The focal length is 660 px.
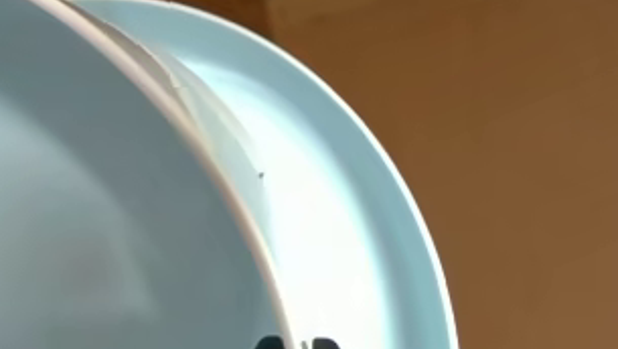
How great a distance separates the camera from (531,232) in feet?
1.590

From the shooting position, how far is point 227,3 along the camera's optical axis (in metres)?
0.512

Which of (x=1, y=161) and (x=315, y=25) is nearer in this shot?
(x=1, y=161)

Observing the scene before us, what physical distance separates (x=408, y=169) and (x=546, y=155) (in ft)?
0.338

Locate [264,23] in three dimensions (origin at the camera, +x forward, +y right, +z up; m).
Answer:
(0.563, -0.039, 0.132)

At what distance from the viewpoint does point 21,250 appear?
13.7cm

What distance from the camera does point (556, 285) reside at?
0.476 meters

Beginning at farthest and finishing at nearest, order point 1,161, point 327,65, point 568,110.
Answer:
point 327,65
point 568,110
point 1,161

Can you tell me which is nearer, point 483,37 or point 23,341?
point 23,341

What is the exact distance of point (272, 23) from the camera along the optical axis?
573 millimetres

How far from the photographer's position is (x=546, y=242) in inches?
18.92

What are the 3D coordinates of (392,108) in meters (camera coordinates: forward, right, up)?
(0.531, 0.067, 0.054)

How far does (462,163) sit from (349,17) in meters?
0.155

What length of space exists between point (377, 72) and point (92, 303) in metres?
0.425

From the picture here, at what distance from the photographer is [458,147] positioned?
508 mm

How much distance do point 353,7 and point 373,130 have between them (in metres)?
0.107

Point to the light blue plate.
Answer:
[373, 268]

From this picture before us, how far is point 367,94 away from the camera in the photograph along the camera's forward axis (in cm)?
54.0
